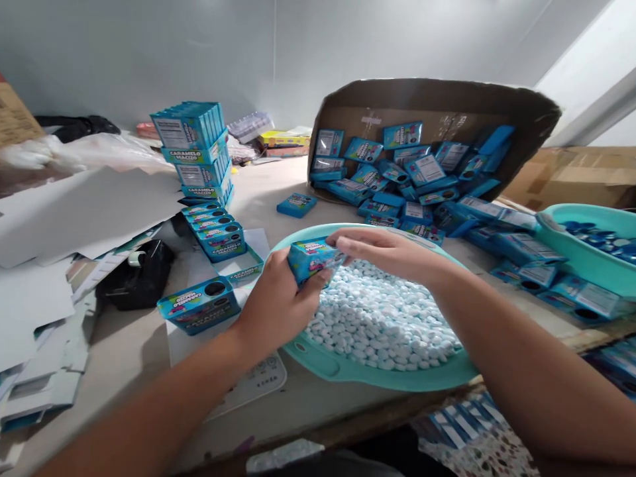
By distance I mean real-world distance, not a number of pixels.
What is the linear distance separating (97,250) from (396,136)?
80.2cm

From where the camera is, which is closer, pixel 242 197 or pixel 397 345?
pixel 397 345

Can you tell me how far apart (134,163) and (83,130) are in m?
0.429

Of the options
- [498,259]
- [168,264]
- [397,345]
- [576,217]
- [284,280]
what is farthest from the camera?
[576,217]

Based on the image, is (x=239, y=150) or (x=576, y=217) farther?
(x=239, y=150)

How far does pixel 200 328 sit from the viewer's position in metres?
0.267

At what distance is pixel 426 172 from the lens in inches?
25.71

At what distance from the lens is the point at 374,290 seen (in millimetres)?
355

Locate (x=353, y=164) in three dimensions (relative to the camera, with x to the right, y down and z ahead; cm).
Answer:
(11.1, -32.6, 72.6)

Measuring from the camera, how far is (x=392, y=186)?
0.716 m

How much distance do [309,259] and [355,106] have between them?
682 mm

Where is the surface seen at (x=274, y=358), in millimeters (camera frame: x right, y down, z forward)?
(-60, 212, 274)

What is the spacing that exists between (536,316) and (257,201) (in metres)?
0.679

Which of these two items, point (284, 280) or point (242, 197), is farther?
point (242, 197)

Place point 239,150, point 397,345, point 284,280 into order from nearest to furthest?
1. point 284,280
2. point 397,345
3. point 239,150

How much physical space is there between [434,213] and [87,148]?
0.887 m

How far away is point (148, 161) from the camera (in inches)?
18.32

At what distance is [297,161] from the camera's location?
3.093 feet

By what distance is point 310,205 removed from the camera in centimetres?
58.9

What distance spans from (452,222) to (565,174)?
101.6 centimetres

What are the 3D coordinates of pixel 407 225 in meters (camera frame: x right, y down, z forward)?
(0.216, -0.042, 0.568)

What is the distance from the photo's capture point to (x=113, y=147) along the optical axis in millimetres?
443

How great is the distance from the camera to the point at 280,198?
0.641m
